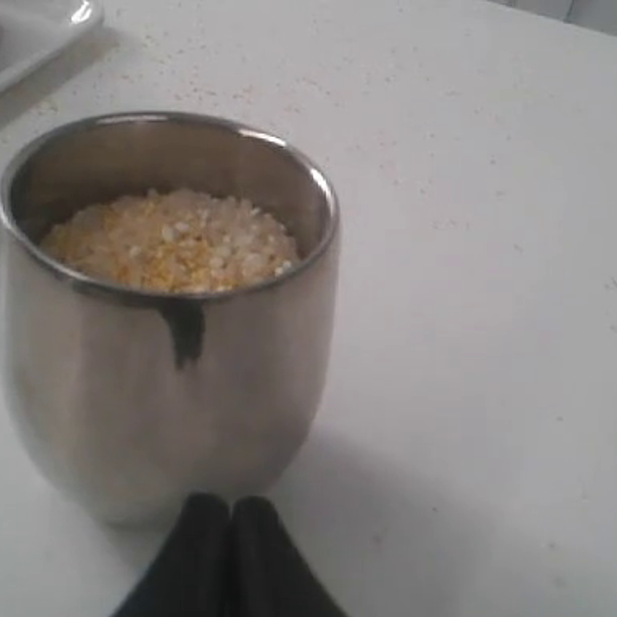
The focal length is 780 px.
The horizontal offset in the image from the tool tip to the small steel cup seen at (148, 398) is 0.014 m to the left.
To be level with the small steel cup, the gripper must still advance 0.030 m.
